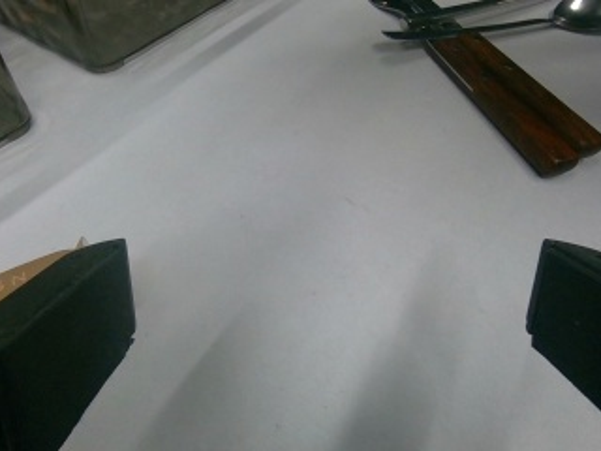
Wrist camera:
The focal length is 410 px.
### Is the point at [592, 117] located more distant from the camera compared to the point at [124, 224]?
yes

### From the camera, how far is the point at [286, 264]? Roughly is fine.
14cm

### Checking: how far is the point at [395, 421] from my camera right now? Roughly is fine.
11cm

